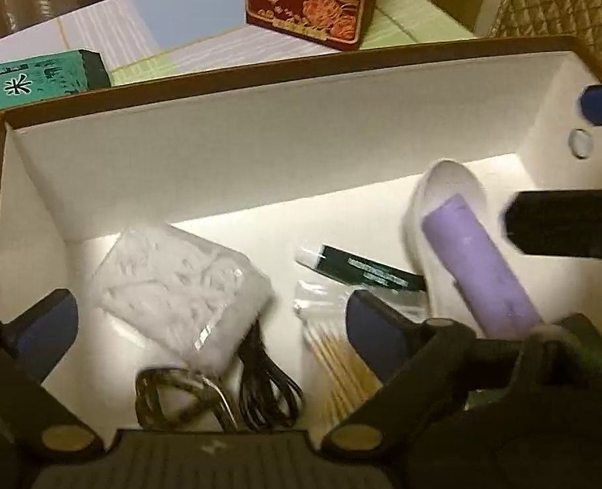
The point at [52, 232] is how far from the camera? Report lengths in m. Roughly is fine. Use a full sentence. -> The point at [52, 232] is at a depth of 0.25 meters.
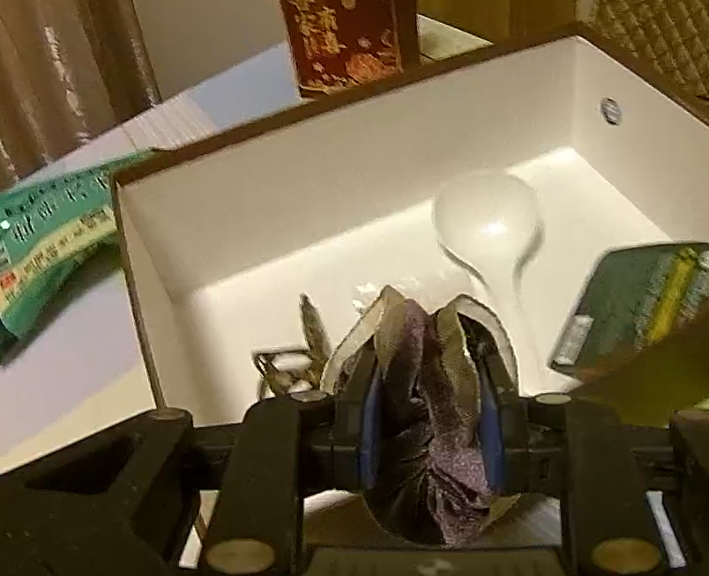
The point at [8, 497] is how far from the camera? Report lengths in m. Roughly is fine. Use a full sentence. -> The point at [8, 497] is at a depth of 0.07 meters.
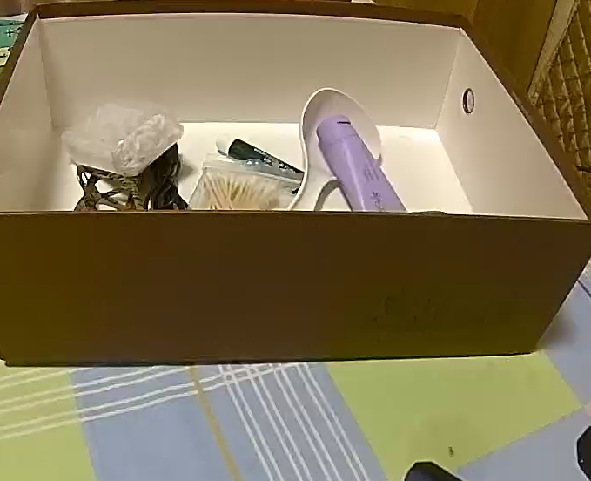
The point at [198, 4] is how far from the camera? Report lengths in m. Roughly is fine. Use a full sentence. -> The point at [198, 4] is at a depth of 0.46 meters.
